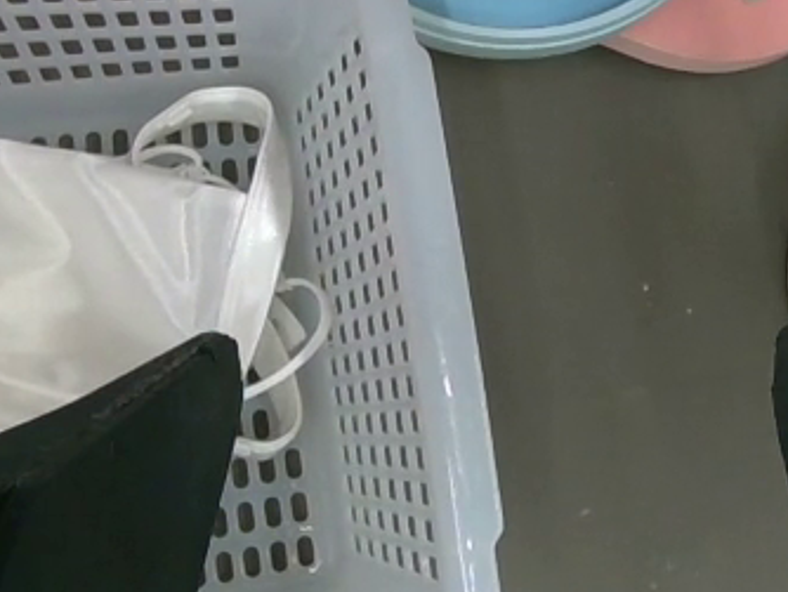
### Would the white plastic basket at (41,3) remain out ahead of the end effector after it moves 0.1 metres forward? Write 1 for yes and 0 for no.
1

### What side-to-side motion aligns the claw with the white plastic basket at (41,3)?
0.148 metres left, roughly.

